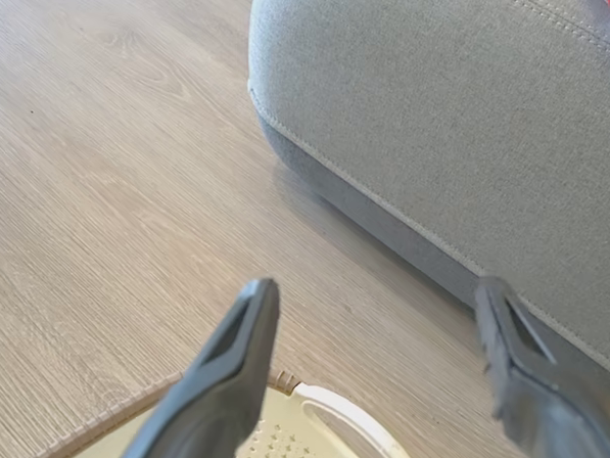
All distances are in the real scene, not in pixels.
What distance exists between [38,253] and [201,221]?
0.159 metres

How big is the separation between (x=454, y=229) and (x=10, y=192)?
0.468 meters

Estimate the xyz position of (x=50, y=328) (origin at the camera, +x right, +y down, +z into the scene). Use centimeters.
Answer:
(-22.7, 9.0, 49.1)

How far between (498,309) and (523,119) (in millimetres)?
310

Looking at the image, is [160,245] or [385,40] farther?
[160,245]

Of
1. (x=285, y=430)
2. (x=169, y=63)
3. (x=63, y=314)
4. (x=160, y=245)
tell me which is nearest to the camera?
(x=285, y=430)

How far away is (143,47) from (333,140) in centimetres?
44.8

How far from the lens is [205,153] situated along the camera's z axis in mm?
673

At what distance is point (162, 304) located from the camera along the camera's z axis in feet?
1.713

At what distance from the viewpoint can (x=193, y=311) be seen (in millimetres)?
522

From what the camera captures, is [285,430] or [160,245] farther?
[160,245]

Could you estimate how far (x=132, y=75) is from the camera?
0.752m

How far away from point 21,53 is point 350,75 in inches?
20.70

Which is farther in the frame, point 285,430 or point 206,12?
point 206,12

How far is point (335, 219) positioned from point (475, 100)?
0.288m

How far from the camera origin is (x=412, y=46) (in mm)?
391

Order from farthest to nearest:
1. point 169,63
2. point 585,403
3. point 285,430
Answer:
point 169,63
point 285,430
point 585,403

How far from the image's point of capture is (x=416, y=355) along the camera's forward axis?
1.712 feet

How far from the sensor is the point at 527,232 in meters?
0.394

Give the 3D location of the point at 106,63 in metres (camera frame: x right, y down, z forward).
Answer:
(-0.276, -0.234, 0.758)

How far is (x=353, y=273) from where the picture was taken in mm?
582

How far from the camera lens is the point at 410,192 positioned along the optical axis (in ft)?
1.512

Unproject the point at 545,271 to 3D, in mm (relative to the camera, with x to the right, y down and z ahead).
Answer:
(203, 36, 400)
